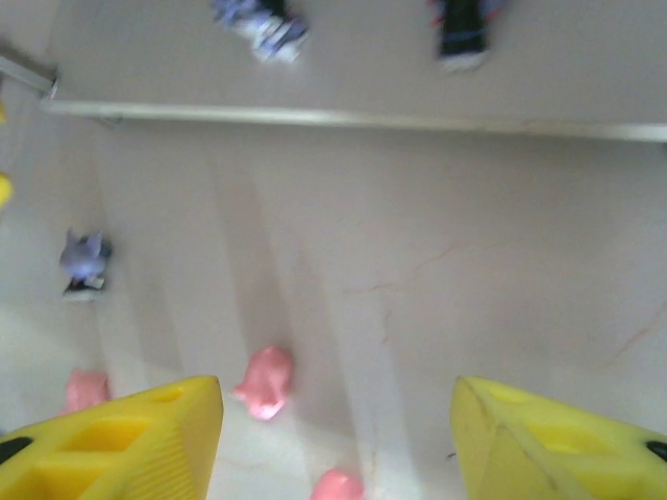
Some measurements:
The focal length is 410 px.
Q1. Would you mind estimating how wide the pink pig at pixel (265, 390) is? Roughly is fine.
A1. approximately 3 centimetres

Q2. How distant is the pink pig at pixel (265, 390) from the shelved figurine at pixel (276, 31)? Roughly is fine.
A2. approximately 22 centimetres

Q3. How far does the camera sit from the pink pig at pixel (265, 390)? Roughly is fine.
A3. approximately 27 centimetres

Q4. what is distance of the shelved figurine at pixel (276, 31) to the camera
Roughly is fine.
A4. approximately 24 centimetres

